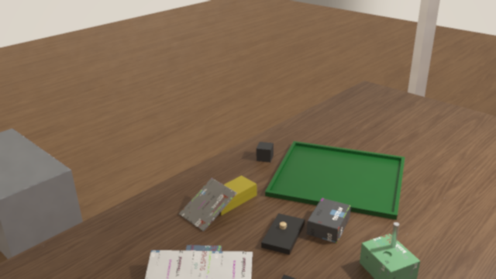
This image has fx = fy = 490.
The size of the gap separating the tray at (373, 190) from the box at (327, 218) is 1.6cm.
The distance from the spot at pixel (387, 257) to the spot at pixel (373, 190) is 26.4cm.
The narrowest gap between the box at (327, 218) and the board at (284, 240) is 1.2cm.
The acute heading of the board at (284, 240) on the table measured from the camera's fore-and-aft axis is 23 degrees.
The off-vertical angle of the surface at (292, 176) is 90 degrees.
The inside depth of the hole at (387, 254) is 0.4cm.
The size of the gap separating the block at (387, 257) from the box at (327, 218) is 6.0cm.
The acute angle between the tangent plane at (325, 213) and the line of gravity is 90 degrees.
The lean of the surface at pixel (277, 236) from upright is 90 degrees.
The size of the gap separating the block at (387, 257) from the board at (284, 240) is 11.9cm.
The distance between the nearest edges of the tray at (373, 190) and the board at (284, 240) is 6.5cm.
